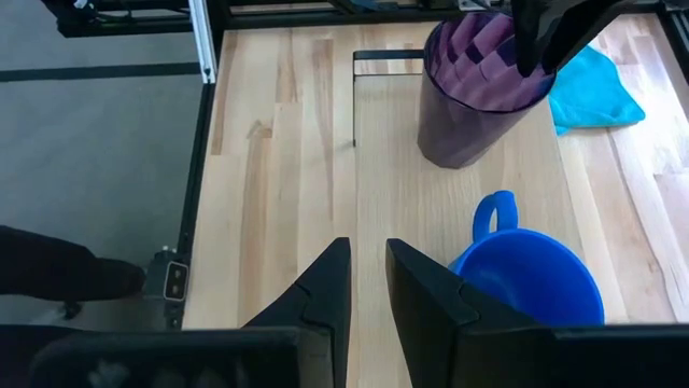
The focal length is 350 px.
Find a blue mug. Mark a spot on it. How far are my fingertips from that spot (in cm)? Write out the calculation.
Where the fingertips would meet: at (376, 254), depth ≈ 10.9 cm
Blue mug: at (529, 286), depth ≈ 25.5 cm
Forward = object depth − fingertip depth = 25.5 − 10.9 = 14.6 cm
Right of the fingertips ≈ 12.6 cm
Down from the fingertips ≈ 4.9 cm
Distance = √(forward² + right² + down²) = √(14.6² + 12.6² + 4.9²) = 19.9 cm
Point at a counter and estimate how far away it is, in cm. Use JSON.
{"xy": [279, 162], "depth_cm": 50.6}
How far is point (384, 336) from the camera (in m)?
0.283
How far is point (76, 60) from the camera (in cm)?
172.5
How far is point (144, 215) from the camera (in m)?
1.406
